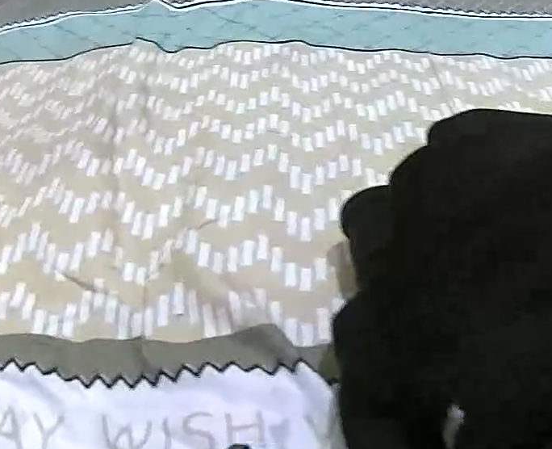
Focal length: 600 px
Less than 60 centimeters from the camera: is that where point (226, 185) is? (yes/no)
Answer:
yes
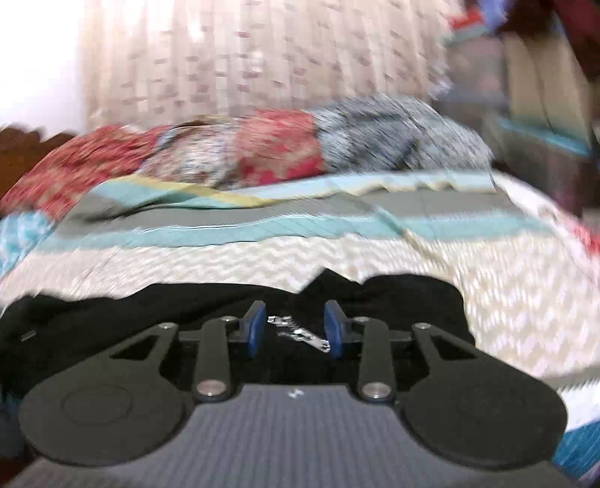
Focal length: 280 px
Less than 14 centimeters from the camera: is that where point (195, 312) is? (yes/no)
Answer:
no
